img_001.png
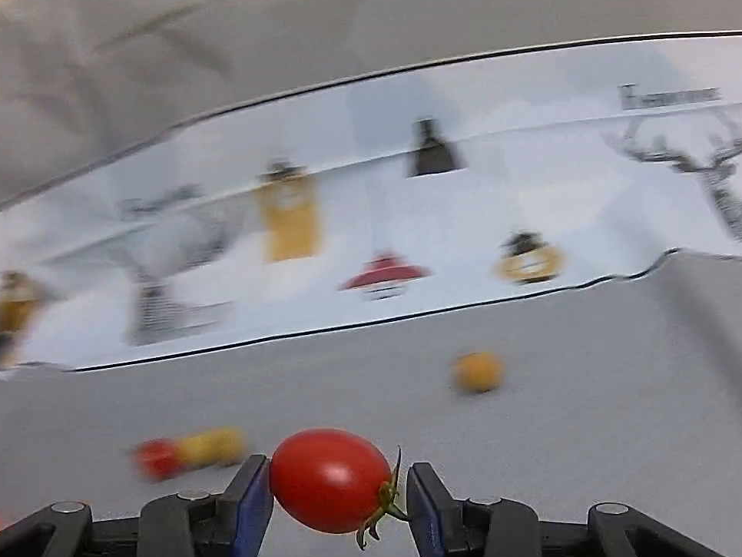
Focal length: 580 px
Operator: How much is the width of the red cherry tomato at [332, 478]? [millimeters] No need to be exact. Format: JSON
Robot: {"estimate_mm": 32}
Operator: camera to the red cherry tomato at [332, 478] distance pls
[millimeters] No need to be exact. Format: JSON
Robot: {"estimate_mm": 129}
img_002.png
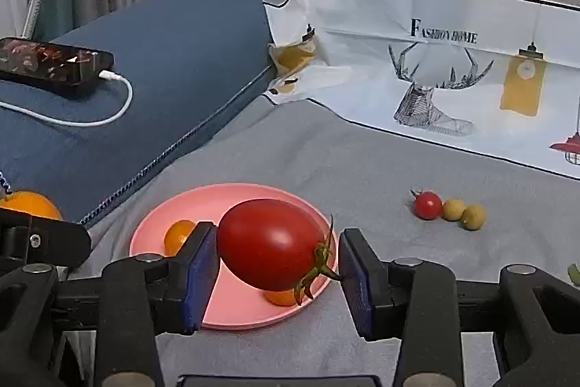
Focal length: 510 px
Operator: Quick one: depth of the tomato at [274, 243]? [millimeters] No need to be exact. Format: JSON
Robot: {"estimate_mm": 128}
